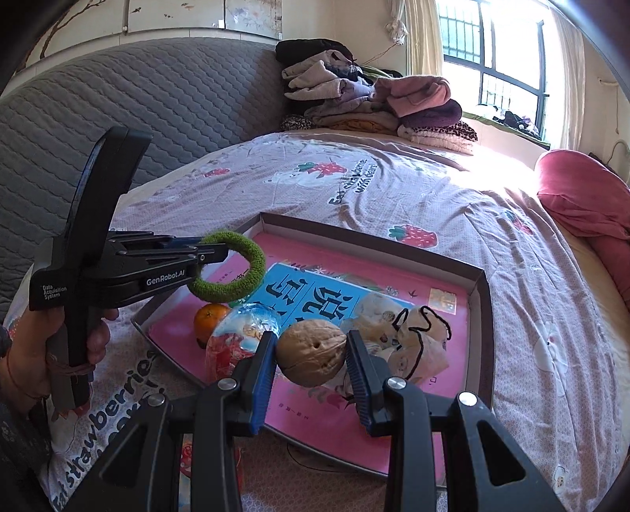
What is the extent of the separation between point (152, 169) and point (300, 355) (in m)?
0.82

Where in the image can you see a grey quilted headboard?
(118,114)

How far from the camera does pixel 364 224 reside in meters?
0.35

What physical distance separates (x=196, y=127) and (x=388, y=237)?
0.83 m

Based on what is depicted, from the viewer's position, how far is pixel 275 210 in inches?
14.82

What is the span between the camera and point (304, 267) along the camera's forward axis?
10.97 inches

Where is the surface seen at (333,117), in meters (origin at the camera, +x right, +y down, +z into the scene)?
(0.104, -0.787, 1.016)

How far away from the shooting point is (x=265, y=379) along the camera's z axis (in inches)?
3.53

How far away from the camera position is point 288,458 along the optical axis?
129 millimetres

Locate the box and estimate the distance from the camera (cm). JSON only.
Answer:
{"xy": [478, 327], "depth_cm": 18.9}

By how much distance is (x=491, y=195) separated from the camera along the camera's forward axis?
42.0cm

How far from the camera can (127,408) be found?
14.0 centimetres

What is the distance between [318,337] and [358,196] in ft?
1.17

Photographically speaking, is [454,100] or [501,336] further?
[454,100]

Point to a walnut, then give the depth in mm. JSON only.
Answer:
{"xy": [311, 353], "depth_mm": 105}

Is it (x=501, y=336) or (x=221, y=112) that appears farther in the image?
(x=221, y=112)

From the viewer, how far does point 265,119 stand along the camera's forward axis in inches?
39.41

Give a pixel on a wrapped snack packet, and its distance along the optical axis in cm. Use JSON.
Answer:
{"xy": [236, 339], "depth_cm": 14.8}

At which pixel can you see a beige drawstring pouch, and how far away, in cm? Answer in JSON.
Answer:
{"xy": [414, 339], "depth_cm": 13.8}

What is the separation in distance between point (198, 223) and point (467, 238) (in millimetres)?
430

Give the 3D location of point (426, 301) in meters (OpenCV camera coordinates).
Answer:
(0.118, 0.027, 0.230)

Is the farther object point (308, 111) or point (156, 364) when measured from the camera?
point (308, 111)
